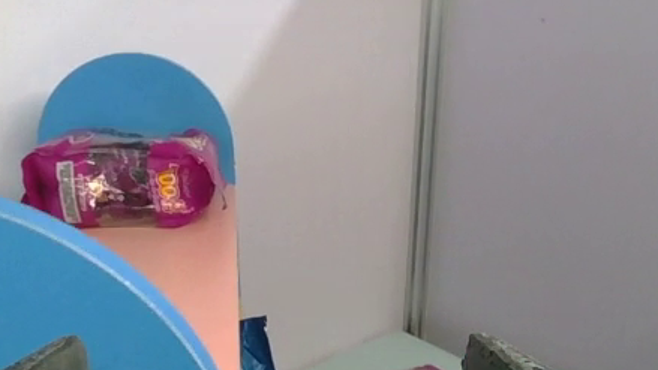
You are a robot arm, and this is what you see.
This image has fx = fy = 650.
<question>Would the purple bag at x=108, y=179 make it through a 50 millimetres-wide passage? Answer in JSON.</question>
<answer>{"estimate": false}</answer>
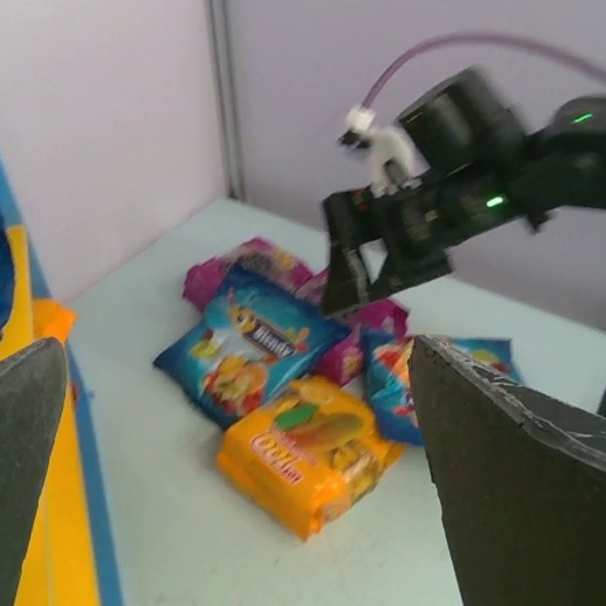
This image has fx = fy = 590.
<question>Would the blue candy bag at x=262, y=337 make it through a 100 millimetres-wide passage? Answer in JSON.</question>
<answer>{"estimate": false}</answer>
